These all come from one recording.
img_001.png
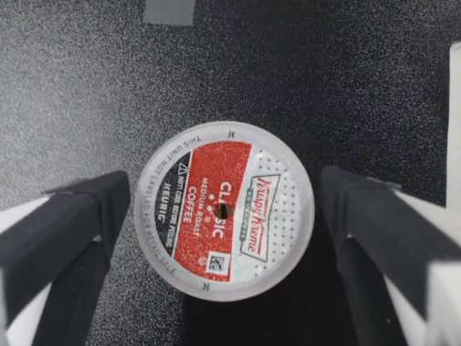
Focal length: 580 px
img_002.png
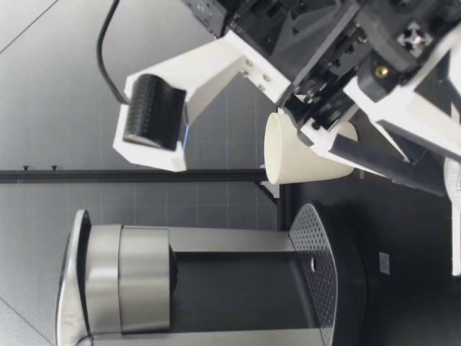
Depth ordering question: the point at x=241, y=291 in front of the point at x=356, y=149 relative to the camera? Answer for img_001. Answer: yes
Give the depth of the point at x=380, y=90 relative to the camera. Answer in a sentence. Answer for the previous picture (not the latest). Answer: The camera is 20.1cm from the point at x=380, y=90.
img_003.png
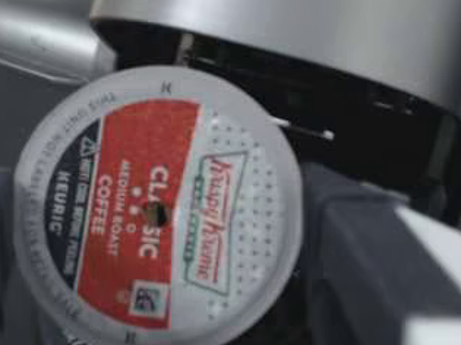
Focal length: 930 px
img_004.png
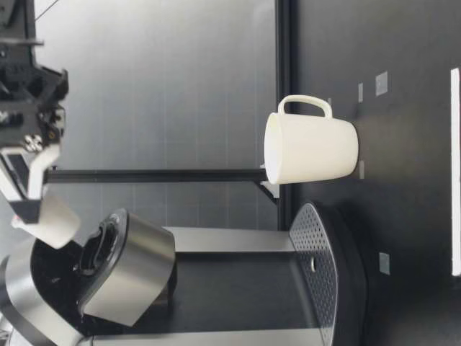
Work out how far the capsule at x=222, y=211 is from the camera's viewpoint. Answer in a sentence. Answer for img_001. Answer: The capsule at x=222, y=211 sits about 16.7cm away.
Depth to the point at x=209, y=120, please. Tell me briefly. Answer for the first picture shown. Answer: 20.0cm.
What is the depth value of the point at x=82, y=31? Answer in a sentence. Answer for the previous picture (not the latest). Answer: Its depth is about 29.6cm.
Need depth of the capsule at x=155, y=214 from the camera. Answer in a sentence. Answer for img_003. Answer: I'd say 12.4cm.
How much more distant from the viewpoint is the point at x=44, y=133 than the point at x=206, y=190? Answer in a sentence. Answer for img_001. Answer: That's about 3.5cm.
